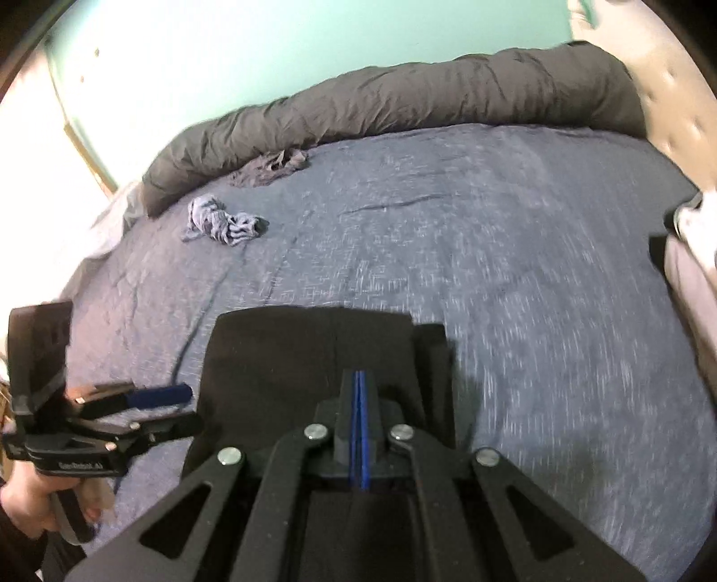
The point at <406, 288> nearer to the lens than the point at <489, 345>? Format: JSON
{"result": false}
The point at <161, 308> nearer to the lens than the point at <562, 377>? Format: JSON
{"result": false}
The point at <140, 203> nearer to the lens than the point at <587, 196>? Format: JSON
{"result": false}
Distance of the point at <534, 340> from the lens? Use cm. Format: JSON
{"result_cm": 20}
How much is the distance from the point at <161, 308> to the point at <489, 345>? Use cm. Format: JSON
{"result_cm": 50}
